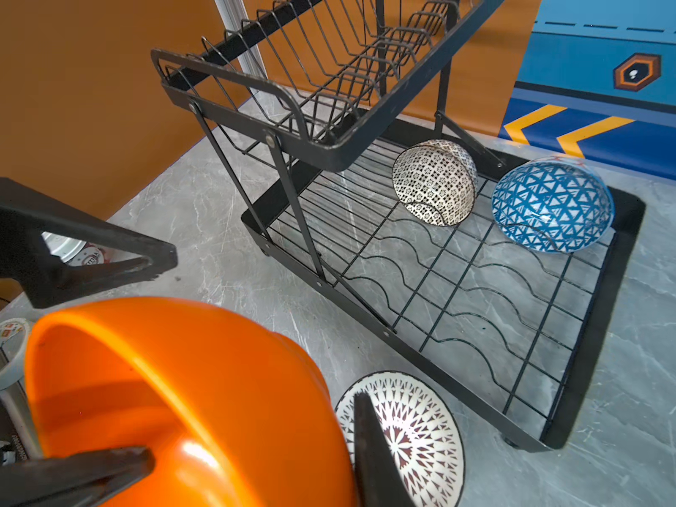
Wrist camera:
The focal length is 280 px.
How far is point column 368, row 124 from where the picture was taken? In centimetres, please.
16.9 cm.
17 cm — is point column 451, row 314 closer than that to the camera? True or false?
False.
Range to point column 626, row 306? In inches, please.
12.7 in.
